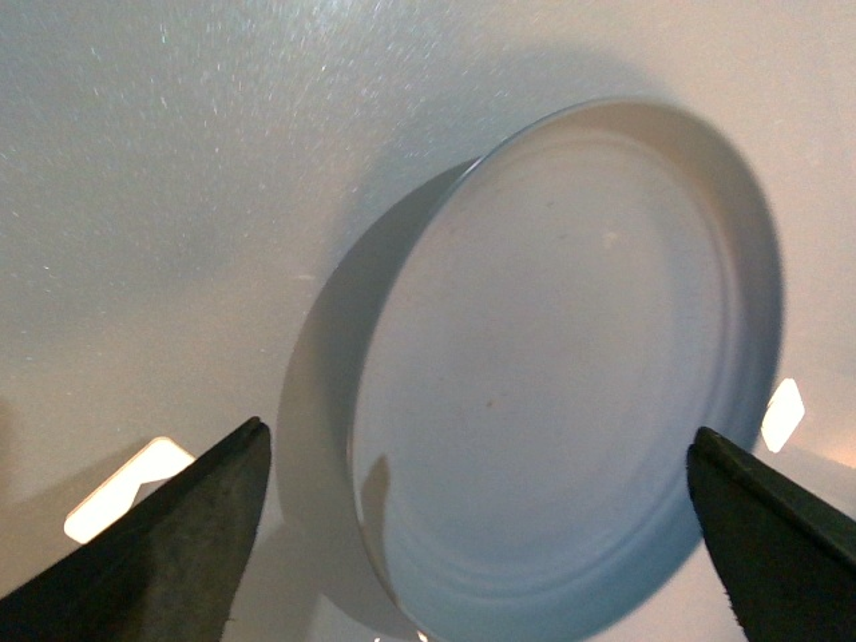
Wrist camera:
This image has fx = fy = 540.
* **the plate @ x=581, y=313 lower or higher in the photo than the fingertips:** higher
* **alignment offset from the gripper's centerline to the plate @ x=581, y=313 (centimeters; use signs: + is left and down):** [-5.0, 2.8]
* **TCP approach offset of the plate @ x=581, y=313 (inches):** 4.0
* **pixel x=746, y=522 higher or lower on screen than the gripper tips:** lower
